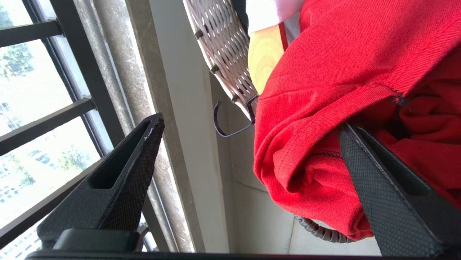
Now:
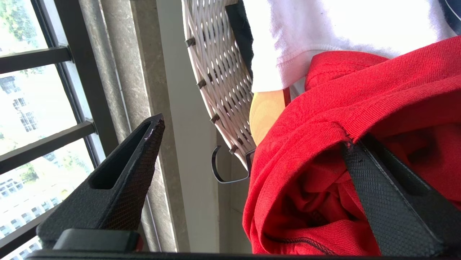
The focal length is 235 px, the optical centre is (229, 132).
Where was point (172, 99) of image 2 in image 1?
[166, 69]
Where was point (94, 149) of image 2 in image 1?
[94, 128]
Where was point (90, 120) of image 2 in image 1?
[88, 96]
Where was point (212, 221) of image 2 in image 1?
[216, 193]
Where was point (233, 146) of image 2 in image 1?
[234, 95]
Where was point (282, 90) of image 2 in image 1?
[278, 25]
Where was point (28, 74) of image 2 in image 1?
[19, 52]
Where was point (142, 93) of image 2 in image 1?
[137, 63]
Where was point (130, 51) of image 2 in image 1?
[120, 21]
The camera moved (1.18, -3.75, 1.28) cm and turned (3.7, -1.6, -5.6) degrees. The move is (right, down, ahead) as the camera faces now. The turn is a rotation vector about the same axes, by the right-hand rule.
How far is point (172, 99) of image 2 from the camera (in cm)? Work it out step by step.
Match in image 1: (166, 69)
Lens distortion: small
With the camera's turn undone = (166, 69) rotated by (-3.7, 1.6, 5.6) degrees = (179, 80)
Disparity in y = 80 - 99 = -19 px
Pixels from centre = 80 - 132 = -52 px
Depth = (focal length × move down - pixels from centre × move ahead) / disparity = (235 × (-3.75) - (-52) × 1.28) / (-19) = (-881.25 - (-66.56)) / (-19) = -814.69 / (-19) = 42.9 cm
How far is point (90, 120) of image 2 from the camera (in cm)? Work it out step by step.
Match in image 1: (88, 96)
Lens distortion: small
With the camera's turn undone = (88, 96) rotated by (-3.7, 1.6, 5.6) degrees = (101, 99)
Disparity in y = 99 - 120 = -21 px
Pixels from centre = 99 - 132 = -33 px
Depth = (focal length × move down - pixels from centre × move ahead) / disparity = (235 × (-3.75) - (-33) × 1.28) / (-21) = (-881.25 - (-42.24)) / (-21) = -839.01 / (-21) = 40.0 cm
